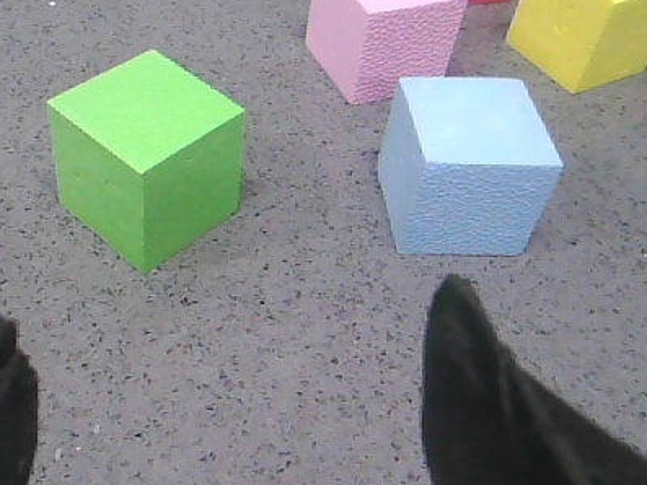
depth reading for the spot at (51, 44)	45.0 cm.
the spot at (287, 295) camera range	35.2 cm.
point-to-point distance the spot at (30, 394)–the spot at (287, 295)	24.8 cm.
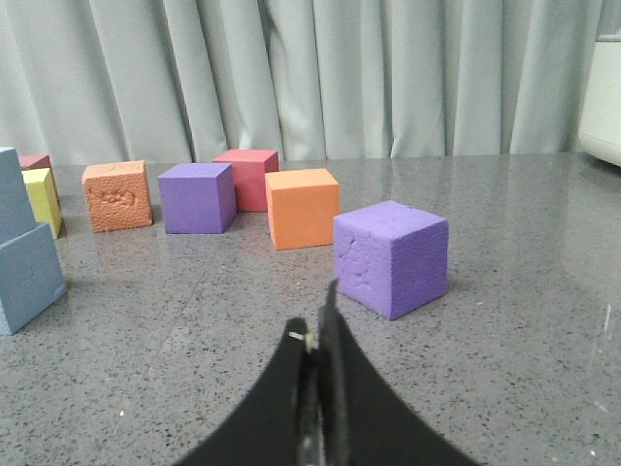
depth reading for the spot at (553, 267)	38.5 cm.
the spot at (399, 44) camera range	70.8 cm.
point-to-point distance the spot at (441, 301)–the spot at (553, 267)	11.3 cm.
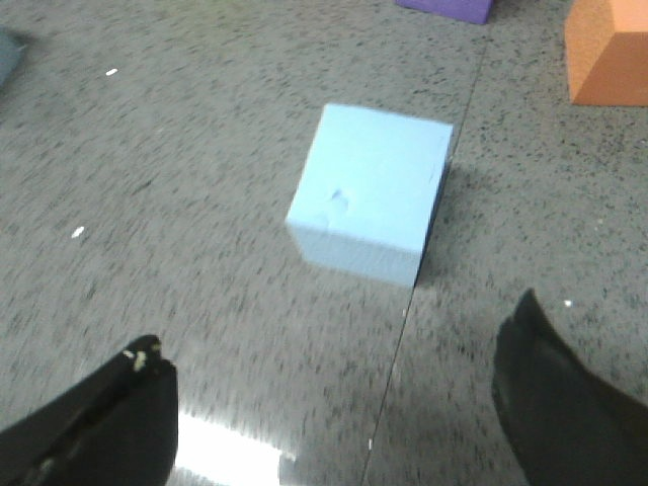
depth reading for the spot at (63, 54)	33.8 cm.
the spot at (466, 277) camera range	25.6 cm.
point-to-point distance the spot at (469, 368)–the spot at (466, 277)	4.5 cm.
